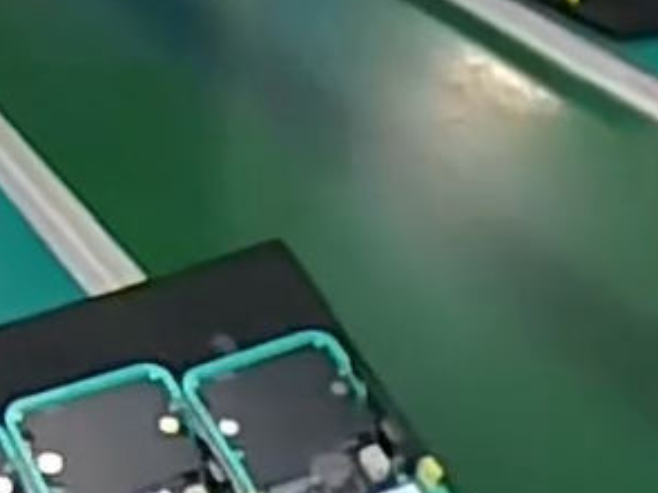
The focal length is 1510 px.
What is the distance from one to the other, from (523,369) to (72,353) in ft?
0.98

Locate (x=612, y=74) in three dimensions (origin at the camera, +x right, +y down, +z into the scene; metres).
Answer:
(0.198, -0.119, 1.099)

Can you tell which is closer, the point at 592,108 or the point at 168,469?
the point at 168,469

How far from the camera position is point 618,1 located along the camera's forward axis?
46.79 inches

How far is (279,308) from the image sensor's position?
68.0 centimetres

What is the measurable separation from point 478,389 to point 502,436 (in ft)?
0.15

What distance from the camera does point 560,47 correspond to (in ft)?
3.76

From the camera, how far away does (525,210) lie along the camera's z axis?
103.6 cm

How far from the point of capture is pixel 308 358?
25.32 inches

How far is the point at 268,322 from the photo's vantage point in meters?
0.67

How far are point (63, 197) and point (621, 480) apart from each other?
369 millimetres

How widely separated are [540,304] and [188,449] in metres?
0.37

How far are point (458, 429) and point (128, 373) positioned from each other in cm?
24.3

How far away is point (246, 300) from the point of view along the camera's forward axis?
2.240 ft

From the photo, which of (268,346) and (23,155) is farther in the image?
(23,155)

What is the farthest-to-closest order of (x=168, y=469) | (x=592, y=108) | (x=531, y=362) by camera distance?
1. (x=592, y=108)
2. (x=531, y=362)
3. (x=168, y=469)

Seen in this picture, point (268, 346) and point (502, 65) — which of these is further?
point (502, 65)

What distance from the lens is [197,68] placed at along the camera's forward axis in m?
1.44

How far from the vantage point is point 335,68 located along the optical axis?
127.7cm

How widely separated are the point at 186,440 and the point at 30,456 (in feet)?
0.21

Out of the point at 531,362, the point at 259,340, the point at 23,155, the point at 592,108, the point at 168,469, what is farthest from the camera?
the point at 592,108

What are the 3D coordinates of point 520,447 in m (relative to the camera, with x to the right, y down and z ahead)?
(0.100, 0.105, 0.794)

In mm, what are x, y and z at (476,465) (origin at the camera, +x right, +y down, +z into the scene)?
(75, 113, 781)
